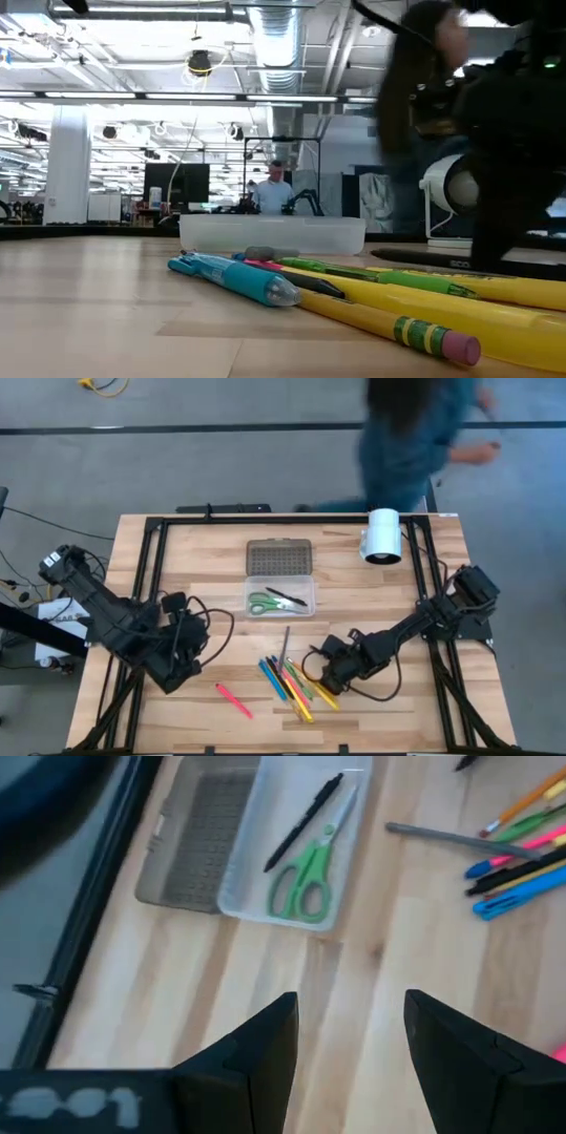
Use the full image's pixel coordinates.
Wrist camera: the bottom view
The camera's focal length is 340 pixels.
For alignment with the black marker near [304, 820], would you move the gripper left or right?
Should be left.

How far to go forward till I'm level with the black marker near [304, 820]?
About 31.9 cm along the axis.

